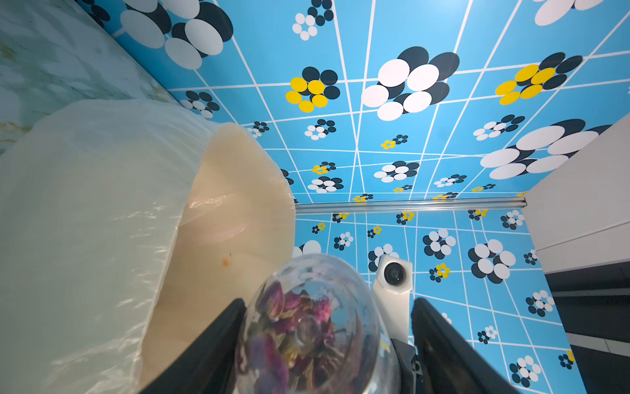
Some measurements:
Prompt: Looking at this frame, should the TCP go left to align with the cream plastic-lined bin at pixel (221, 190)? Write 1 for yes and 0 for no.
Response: 1

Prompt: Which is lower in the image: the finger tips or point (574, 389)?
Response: Point (574, 389)

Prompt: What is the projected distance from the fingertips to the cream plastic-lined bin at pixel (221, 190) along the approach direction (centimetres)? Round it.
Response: About 17 centimetres

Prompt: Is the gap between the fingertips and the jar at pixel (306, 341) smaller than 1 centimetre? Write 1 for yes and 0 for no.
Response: 0

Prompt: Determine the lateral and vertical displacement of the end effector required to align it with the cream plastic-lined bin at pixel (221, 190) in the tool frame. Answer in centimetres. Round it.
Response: 12 centimetres left, then 4 centimetres down

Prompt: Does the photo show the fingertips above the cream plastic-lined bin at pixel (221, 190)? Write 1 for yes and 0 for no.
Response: 0

